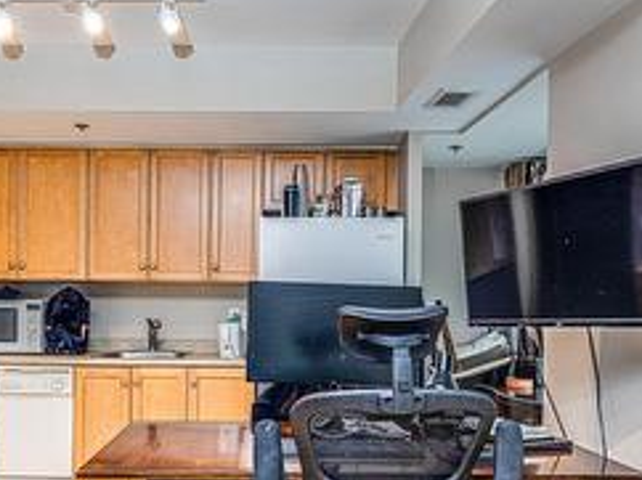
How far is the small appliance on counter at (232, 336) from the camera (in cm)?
459.8
